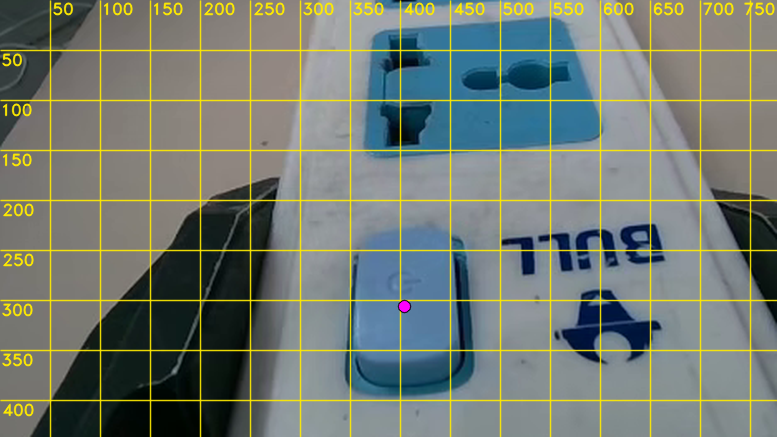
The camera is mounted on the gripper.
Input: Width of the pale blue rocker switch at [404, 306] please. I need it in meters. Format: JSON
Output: {"answer_m": 0.011}
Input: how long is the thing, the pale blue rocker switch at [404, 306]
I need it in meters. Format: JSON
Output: {"answer_m": 0.016}
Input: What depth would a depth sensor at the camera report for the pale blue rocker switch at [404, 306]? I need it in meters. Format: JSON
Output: {"answer_m": 0.066}
